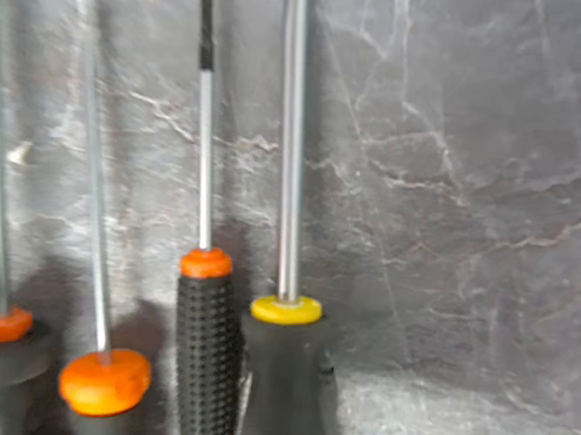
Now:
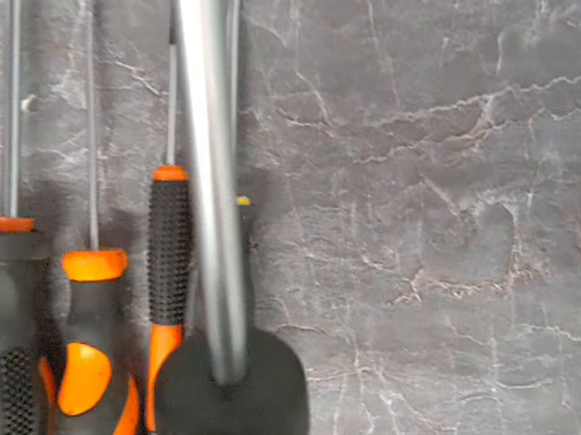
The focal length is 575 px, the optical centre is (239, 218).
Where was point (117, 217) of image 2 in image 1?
[141, 309]
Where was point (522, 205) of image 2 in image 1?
out of view
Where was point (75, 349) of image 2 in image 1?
out of view
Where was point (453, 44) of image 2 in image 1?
out of view
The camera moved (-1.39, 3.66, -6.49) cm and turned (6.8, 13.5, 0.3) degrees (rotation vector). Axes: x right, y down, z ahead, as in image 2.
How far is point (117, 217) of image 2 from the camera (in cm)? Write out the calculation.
Match in image 1: (141, 309)
Lens distortion: small, but non-square pixels can throw off triangulation
Depth ≈ 19.0 cm
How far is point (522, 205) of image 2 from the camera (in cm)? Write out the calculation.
Match in image 1: out of view, so can't triangulate
Depth ≈ 18.8 cm
